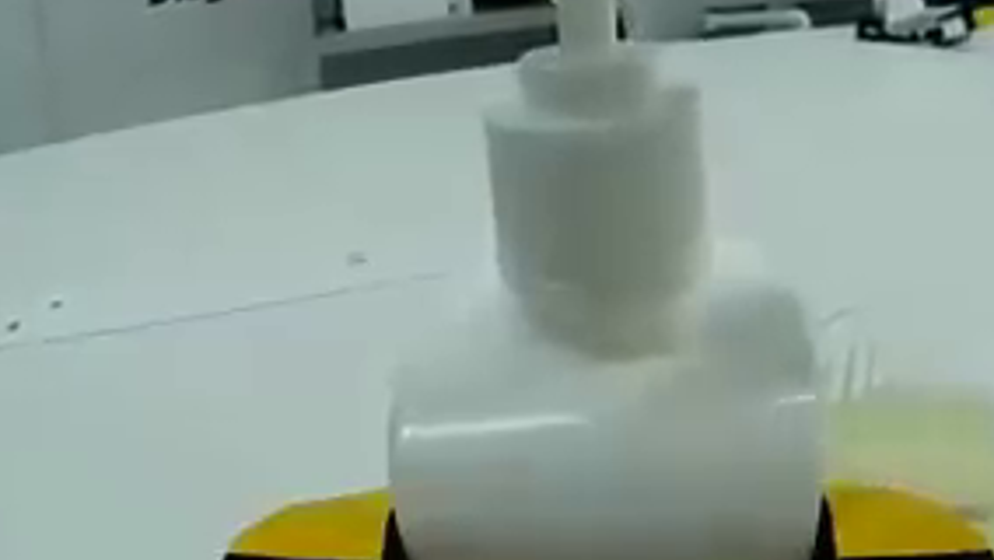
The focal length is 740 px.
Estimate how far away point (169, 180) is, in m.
0.641
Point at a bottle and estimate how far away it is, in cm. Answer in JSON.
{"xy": [610, 425], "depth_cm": 8.7}
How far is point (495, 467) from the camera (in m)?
0.085
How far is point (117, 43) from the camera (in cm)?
203.7
